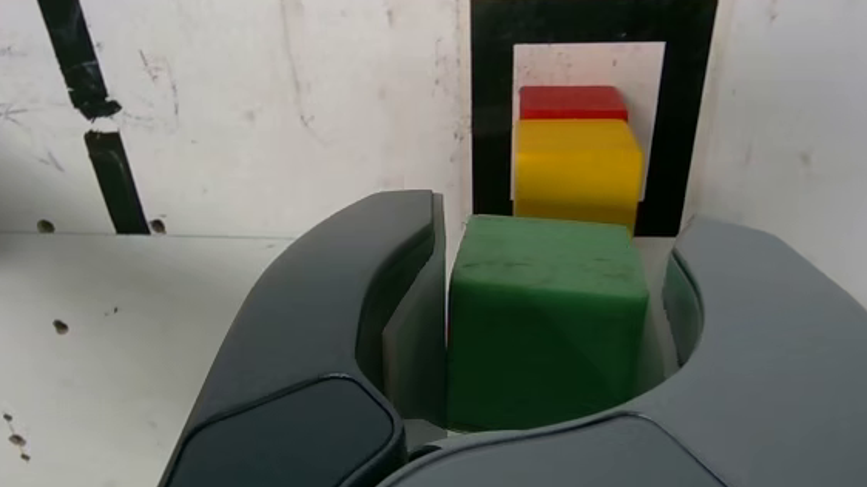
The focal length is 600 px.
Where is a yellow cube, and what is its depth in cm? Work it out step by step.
Pixel: (577, 165)
Endpoints: (516, 169), (641, 177)
Span in the image = sqrt((641 - 516)^2 + (177 - 169)^2) = 125 px
Real span ≈ 3.9 cm
Distance = focal length * real span / span in the image = 600 * 3.9 / 125 = 18.7 cm
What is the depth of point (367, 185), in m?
0.291
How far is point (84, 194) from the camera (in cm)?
31.1
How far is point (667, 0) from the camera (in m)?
0.236
